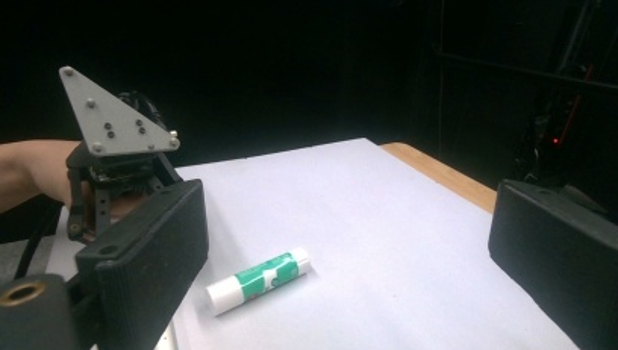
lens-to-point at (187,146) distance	113 cm
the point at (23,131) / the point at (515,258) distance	117 cm
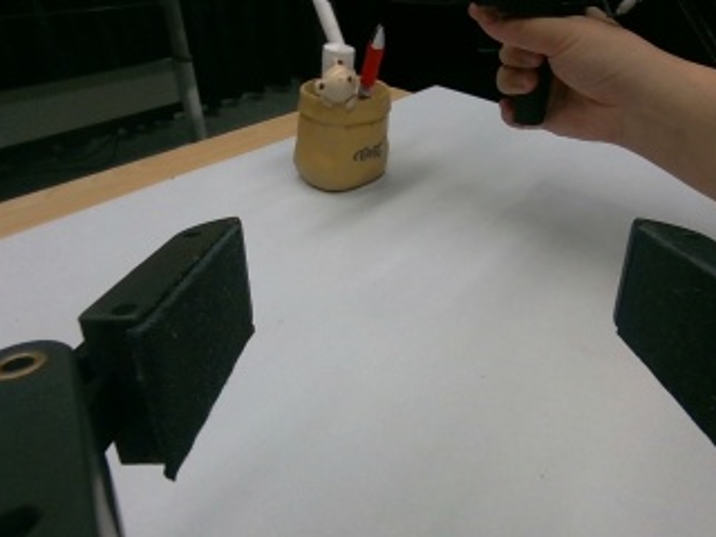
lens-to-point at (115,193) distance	45 cm
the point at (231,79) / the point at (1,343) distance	230 cm
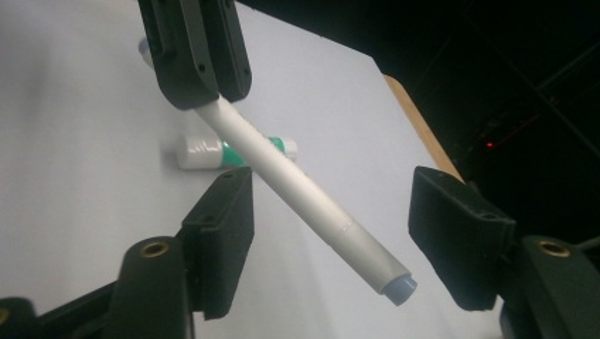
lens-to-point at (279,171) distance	10 cm
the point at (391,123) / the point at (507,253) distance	40 cm
